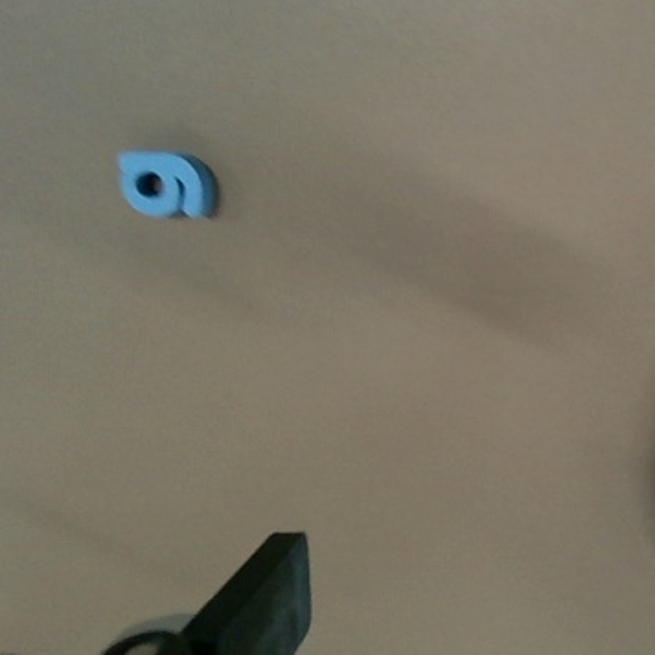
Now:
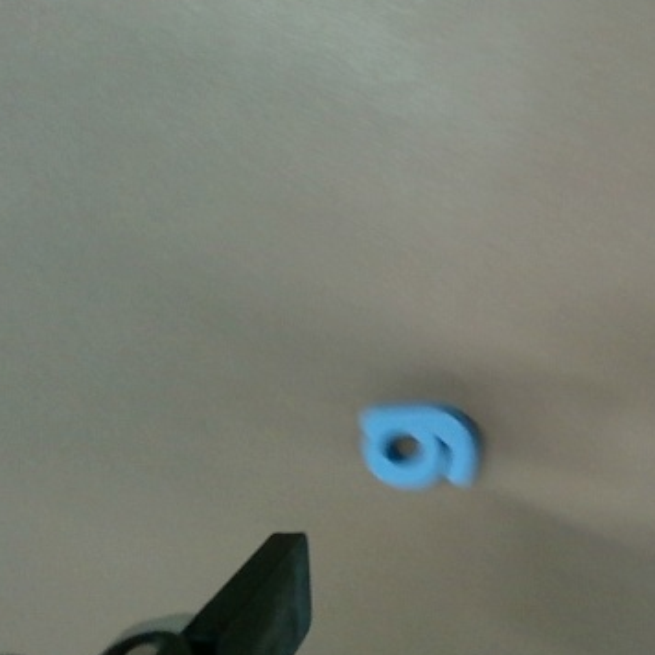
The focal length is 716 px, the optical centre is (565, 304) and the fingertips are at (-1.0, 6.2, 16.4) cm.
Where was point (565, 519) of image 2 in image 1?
[278, 254]
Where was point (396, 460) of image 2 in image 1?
[145, 193]
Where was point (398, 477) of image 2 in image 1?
[144, 206]
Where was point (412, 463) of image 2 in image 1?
[158, 197]
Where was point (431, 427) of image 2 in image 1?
[175, 172]
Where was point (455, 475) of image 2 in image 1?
[190, 210]
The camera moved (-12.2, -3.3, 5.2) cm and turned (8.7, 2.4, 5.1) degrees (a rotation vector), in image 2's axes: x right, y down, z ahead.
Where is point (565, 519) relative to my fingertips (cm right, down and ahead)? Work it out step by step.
Same point in image 1: (278, 254)
Lens distortion: small
Without the rotation = (278, 254) rotated by (-8.7, -2.4, -5.1) degrees = (243, 391)
Disparity in x = 243 - 565 = -322 px
Pixels from centre = 243 - 565 = -322 px
Depth = (focal length · move right - pixels from centre · move ahead) / disparity = (716 · (-12.2) - (-322) · 5.2) / (-322) = (-8735.2 - (-1674.4)) / (-322) = -7060.8 / (-322) = 21.9 cm
Right of the camera = (x - centre x) · depth / focal length = (565 - 565) · 21.9 / 716 = 0.0 cm
Down from the camera = (y - centre y) · depth / focal length = (519 - 304) · 21.9 / 716 = 6.6 cm
Offset = (right, down, depth) - fingertips = (0.0, 6.6, 21.9) - (-1.0, 6.2, 16.4) = (1.0, 0.4, 5.5) cm
If I closed now, would that point be between the fingertips? no
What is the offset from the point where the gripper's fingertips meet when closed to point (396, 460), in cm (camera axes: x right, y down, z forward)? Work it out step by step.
Same point in image 1: (145, 193)
Lens distortion: small
Without the rotation = (145, 193) rotated by (-8.7, -2.4, -5.1) degrees = (104, 341)
Disparity in x = 104 - 396 = -292 px
Pixels from centre = 104 - 565 = -461 px
Depth = (focal length · move right - pixels from centre · move ahead) / disparity = (716 · (-12.2) - (-461) · 5.2) / (-292) = (-8735.2 - (-2397.2)) / (-292) = -6338 / (-292) = 21.7 cm
Right of the camera = (x - centre x) · depth / focal length = (396 - 565) · 21.7 / 716 = -5.1 cm
Down from the camera = (y - centre y) · depth / focal length = (460 - 304) · 21.7 / 716 = 4.7 cm
Offset = (right, down, depth) - fingertips = (-5.1, 4.7, 21.7) - (-1.0, 6.2, 16.4) = (-4.1, -1.5, 5.3) cm
If I closed now, would that point be between the fingertips? no
